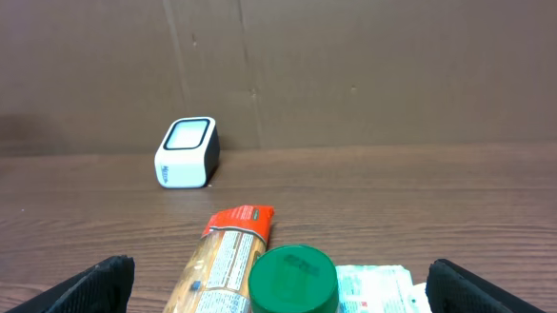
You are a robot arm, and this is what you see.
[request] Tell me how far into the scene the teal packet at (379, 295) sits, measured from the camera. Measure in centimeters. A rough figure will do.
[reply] The teal packet at (379, 295) sits about 26cm away.
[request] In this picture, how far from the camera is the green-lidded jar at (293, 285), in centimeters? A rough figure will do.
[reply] The camera is 21cm from the green-lidded jar at (293, 285).
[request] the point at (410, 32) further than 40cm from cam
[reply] Yes.
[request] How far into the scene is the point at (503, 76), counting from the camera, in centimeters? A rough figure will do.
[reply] Close to 52cm.
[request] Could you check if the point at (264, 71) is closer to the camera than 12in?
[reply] No.
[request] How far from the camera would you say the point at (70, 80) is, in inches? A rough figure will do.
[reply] I'd say 26in.
